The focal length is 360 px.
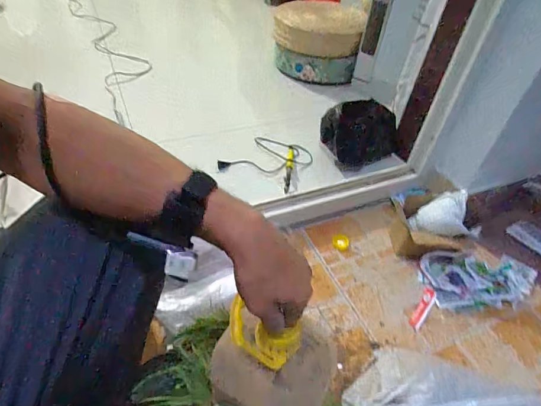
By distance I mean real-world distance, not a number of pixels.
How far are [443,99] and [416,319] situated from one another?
55.5 centimetres

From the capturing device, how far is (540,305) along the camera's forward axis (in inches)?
32.36

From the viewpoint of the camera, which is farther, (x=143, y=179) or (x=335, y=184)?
(x=335, y=184)

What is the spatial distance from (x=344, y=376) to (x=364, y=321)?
137 millimetres

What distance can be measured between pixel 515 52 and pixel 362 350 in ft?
2.372

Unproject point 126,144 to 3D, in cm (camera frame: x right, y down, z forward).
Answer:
(-12.8, -5.2, 31.5)

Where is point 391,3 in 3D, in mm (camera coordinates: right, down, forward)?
(387, -635, 1159)

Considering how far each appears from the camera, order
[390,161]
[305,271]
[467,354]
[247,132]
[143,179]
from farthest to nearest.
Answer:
[247,132], [390,161], [467,354], [305,271], [143,179]

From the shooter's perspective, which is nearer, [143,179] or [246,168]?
[143,179]

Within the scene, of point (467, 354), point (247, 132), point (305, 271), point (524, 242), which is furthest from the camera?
point (247, 132)

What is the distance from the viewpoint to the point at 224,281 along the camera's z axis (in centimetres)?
77.3

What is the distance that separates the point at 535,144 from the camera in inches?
37.14

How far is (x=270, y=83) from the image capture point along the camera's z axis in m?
1.588

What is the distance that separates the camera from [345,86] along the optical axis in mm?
1398

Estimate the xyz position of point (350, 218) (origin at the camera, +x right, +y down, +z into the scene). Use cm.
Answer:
(21.9, 4.1, 98.6)

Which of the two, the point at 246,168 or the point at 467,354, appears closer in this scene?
the point at 467,354

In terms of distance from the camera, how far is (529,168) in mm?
978

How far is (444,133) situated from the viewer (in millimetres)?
983

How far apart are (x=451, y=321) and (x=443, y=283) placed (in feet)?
0.295

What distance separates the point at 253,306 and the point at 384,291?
584 millimetres

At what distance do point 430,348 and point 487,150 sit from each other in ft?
1.735

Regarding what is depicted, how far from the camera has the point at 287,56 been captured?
1.442 m

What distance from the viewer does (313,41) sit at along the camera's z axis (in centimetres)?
134.5
